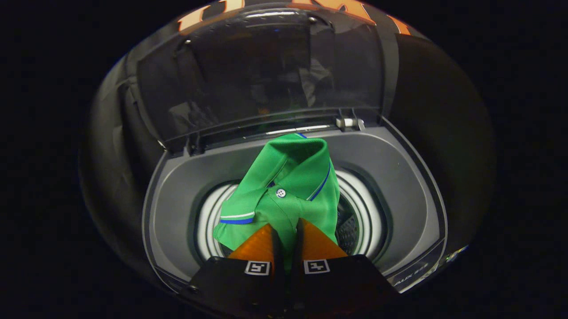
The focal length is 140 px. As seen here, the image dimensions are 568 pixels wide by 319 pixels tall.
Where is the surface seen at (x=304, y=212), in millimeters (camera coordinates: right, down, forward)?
(17, 61, 141)

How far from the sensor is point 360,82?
201 millimetres

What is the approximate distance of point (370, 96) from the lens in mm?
221

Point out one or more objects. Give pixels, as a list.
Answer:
- shirt (284, 186)
- washing machine (399, 177)

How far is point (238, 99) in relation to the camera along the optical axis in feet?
0.715

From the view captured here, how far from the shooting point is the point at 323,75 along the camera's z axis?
195 millimetres

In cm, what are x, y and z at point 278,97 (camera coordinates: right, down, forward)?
(-1.7, -12.7, 22.3)

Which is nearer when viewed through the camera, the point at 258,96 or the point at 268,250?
the point at 268,250

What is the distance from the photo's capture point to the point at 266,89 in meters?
0.210

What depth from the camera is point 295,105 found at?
23.5 cm

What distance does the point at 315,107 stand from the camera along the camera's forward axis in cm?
23.8

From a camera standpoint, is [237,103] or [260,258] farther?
[237,103]

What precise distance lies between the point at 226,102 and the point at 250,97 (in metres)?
0.045

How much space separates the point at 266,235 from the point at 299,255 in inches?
1.65

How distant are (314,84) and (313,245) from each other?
0.256 meters

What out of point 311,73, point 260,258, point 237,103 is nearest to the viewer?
point 260,258

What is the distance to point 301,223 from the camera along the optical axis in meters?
0.130

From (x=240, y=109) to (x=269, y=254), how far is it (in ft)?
0.814
